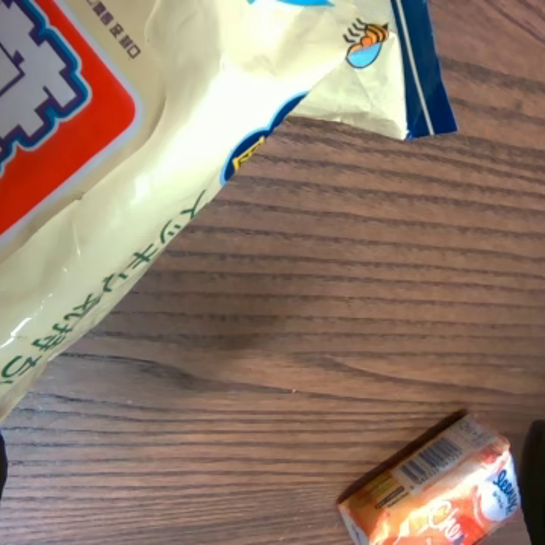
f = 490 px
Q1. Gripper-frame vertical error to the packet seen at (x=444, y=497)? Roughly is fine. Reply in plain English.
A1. The gripper's vertical error to the packet seen at (x=444, y=497), expressed in its own frame, is 10 cm down.

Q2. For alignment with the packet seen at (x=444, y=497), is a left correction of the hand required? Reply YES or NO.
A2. NO.

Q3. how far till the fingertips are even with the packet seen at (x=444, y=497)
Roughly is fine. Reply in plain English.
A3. Along the gripper's pointing direction, the packet seen at (x=444, y=497) lies ahead of the fingertips by 7 cm.

